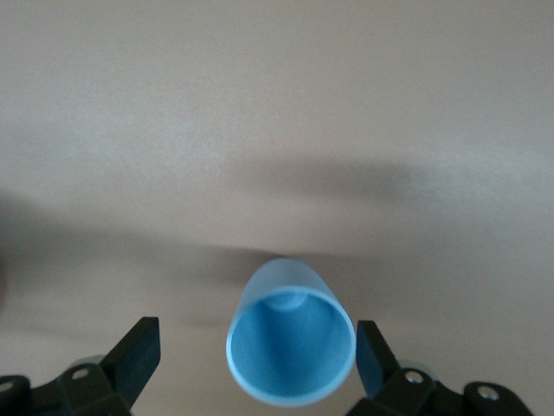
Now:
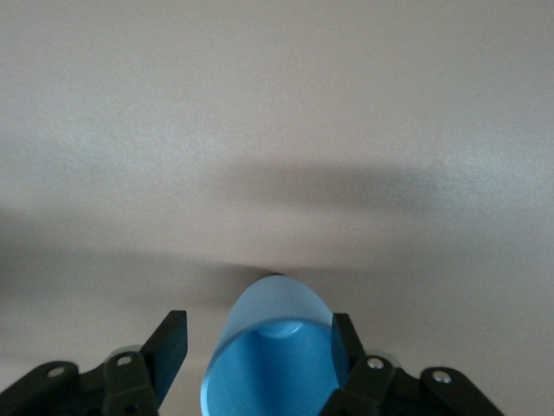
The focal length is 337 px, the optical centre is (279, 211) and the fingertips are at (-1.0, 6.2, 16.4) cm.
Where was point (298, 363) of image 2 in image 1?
[303, 329]
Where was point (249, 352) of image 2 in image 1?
[261, 320]
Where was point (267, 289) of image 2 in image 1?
[274, 270]
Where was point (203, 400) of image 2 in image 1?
[229, 358]
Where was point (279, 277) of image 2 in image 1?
[285, 259]
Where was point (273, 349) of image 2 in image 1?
[281, 317]
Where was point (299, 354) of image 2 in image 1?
[303, 321]
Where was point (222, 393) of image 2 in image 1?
[241, 353]
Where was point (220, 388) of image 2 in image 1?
[239, 349]
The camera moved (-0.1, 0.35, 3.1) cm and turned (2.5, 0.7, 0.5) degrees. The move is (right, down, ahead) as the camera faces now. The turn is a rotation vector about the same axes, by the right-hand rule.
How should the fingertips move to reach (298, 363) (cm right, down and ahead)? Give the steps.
Match in image 1: (303, 329)
Lens distortion: small, but the parallax is too slight for a reliable depth
Depth by eye ≈ 22.0 cm
Right of the camera = (x - centre x) · depth / focal length = (298 - 279) · 22.0 / 337 = 1.2 cm
Down from the camera = (y - centre y) · depth / focal length = (363 - 211) · 22.0 / 337 = 9.9 cm
Offset = (right, down, depth) - fingertips = (1.2, 9.9, 22.0) - (-1.0, 6.2, 16.4) = (2.2, 3.7, 5.6) cm
Would closing now pinch that exact spot? no
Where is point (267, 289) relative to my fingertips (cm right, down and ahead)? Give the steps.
Match in image 1: (274, 270)
Lens distortion: small
Corrected for the turn = (274, 270) rotated by (-2.5, -0.7, -0.5) degrees = (270, 285)
Shift in y = 285 - 289 = -4 px, too small to triangulate
Depth by eye ≈ 21.8 cm
Right of the camera = (x - centre x) · depth / focal length = (267 - 279) · 21.8 / 337 = -0.8 cm
Down from the camera = (y - centre y) · depth / focal length = (289 - 211) · 21.8 / 337 = 5.0 cm
Offset = (right, down, depth) - fingertips = (-0.8, 5.0, 21.8) - (-1.0, 6.2, 16.4) = (0.2, -1.2, 5.4) cm
Would closing now pinch that exact spot? no
